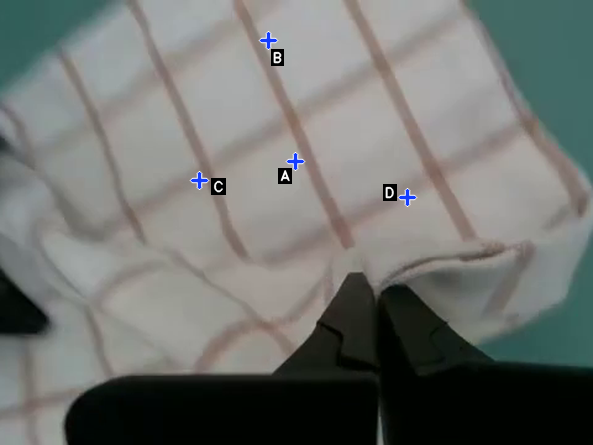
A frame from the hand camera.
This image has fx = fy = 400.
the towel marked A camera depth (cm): 22.3
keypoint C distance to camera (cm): 24.1
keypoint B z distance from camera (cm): 23.0
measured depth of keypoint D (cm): 20.3
